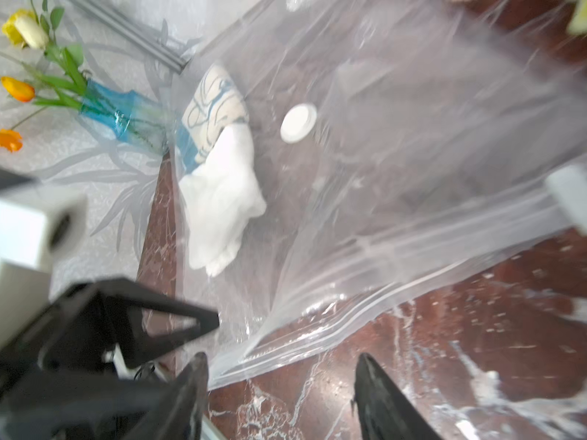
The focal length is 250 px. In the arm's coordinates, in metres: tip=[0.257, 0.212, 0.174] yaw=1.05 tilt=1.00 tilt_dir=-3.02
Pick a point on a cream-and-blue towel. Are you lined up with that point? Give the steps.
Cream-and-blue towel: pixel (216, 109)
Going straight down, the gripper lands at: (417, 326)
Gap right in the picture ≈ -0.280 m
Gap up in the picture ≈ 0.330 m
Picture right, in the arm's axes = (cos(yaw), sin(yaw)) = (cos(1.05), sin(1.05)) = (0.498, 0.867)
Picture up, in the arm's axes = (-sin(yaw), cos(yaw)) = (-0.867, 0.498)
Move = gap right × picture right + gap up × picture up = -0.280 × (0.498, 0.867) + 0.330 × (-0.867, 0.498) = (-0.426, -0.078) m
Target = tip + move = (0.257, 0.212) + (-0.426, -0.078) = (-0.169, 0.134) m
Distance to move = √((-0.426)² + (-0.078)²) = 0.433 m
Lined up (within 0.02 m)? 0.433 ≥ 0.02, so no
